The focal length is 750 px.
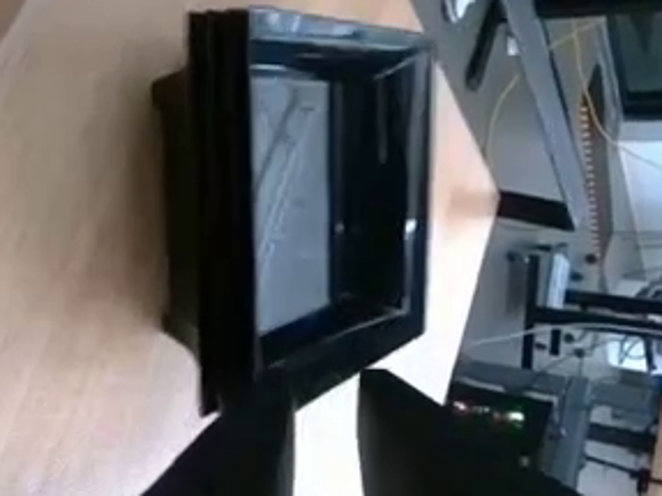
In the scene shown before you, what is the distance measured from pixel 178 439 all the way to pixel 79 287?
3.8cm

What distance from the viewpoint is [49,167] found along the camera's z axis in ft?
0.332

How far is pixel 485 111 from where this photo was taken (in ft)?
10.280

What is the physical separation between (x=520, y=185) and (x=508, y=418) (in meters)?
1.314

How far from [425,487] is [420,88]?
85mm

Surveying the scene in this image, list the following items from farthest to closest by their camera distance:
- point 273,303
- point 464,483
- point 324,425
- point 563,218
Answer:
point 563,218
point 324,425
point 273,303
point 464,483

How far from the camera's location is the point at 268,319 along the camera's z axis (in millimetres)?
130

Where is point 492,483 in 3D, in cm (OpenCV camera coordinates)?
(1.5, 2.2, 7.0)

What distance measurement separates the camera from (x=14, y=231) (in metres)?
0.097

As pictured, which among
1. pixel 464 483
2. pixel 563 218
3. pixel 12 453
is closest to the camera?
pixel 464 483

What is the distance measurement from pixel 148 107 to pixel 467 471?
75 mm

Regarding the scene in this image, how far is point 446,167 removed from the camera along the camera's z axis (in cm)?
23.2

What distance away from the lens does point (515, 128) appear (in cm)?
346.6

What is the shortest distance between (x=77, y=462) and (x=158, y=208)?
4.2 cm

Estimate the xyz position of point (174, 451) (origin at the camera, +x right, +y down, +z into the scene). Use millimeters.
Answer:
(-28, 36, 130)

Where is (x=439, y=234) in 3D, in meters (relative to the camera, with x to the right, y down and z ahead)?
(0.032, -0.004, 0.229)

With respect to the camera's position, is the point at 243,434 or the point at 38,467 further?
the point at 38,467

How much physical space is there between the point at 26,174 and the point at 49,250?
0.011 m

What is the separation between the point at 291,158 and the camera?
0.132 metres

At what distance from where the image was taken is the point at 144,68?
0.115 metres

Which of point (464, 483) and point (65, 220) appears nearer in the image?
point (464, 483)

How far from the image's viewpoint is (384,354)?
0.465ft
